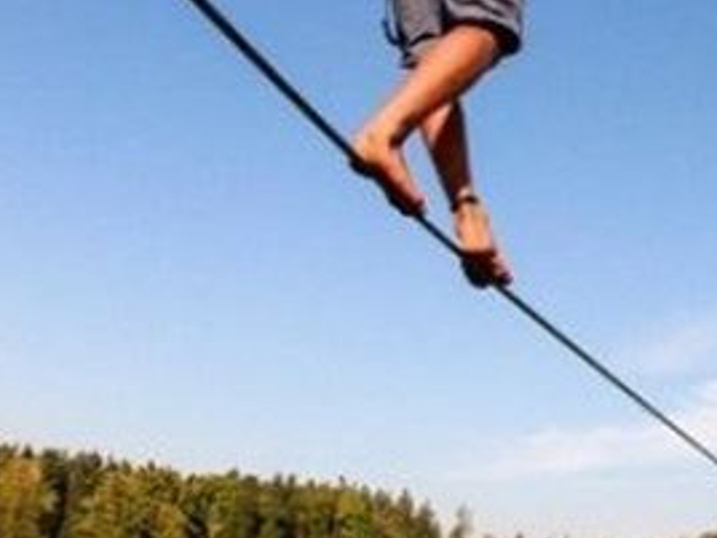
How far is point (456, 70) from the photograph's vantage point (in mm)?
4038

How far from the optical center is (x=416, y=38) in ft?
14.1

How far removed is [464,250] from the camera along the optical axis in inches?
188

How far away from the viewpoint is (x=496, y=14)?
4067mm

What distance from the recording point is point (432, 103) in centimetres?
404
